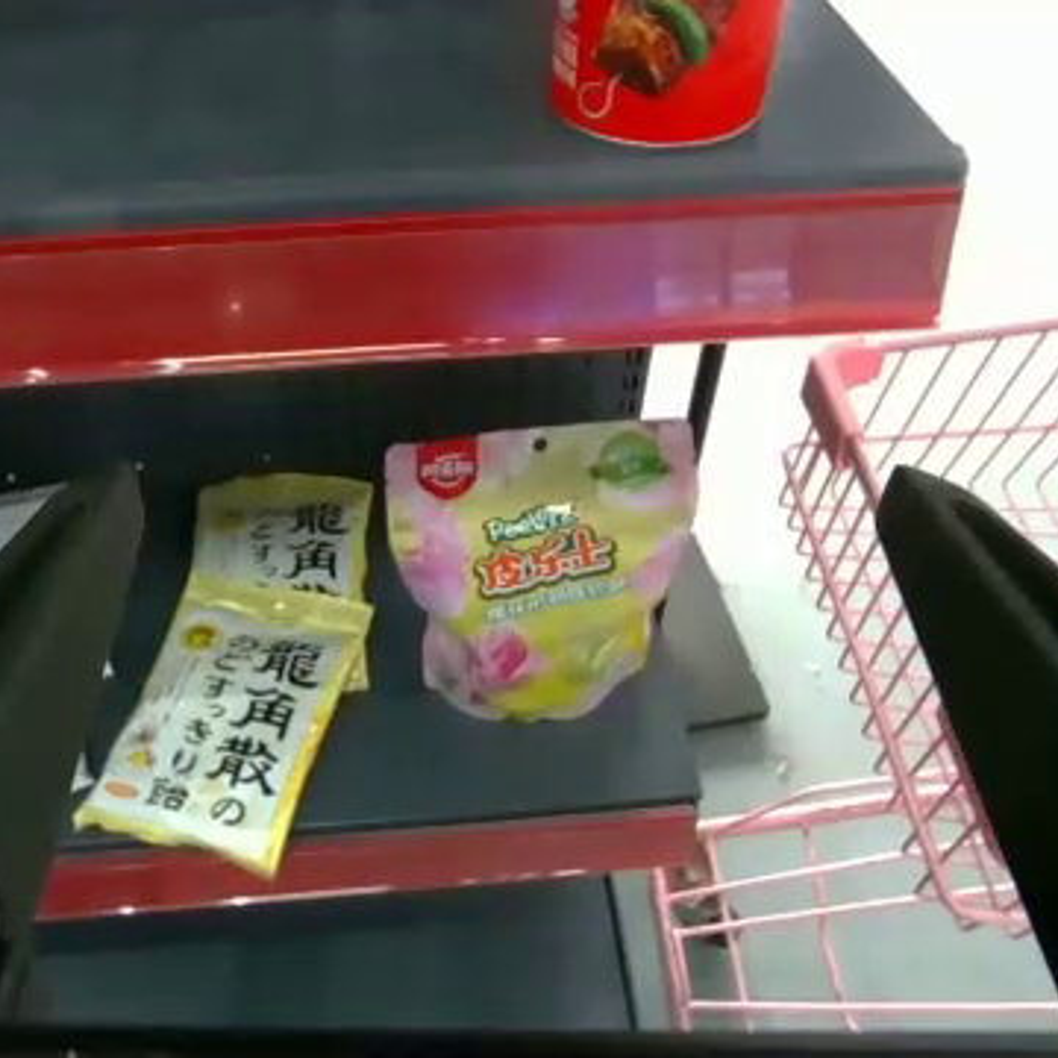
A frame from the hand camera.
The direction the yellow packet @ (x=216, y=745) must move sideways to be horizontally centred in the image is right.
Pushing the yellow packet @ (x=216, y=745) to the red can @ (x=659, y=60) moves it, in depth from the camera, closer
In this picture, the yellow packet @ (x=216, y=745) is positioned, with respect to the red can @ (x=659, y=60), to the left.
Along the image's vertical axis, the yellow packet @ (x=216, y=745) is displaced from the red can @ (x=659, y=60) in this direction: down.
